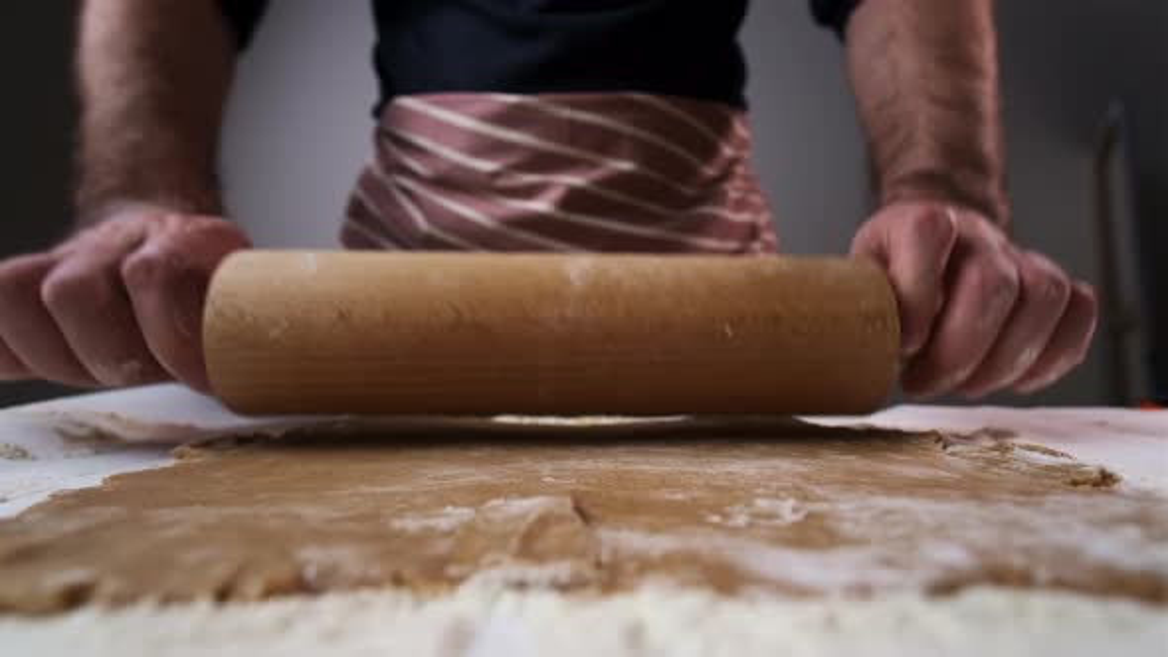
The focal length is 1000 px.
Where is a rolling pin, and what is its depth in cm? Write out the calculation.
Position in the image: (549, 335)
Opposite edges: (204, 335), (893, 335)
Apparent size = 893 - 204 = 689 px
True size: about 25.0 cm
Depth = focal length * true size / apparent size = 1000 * 25.0 / 689 = 36.3 cm
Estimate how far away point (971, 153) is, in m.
0.469
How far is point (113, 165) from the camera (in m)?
0.438
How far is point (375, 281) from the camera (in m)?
0.361
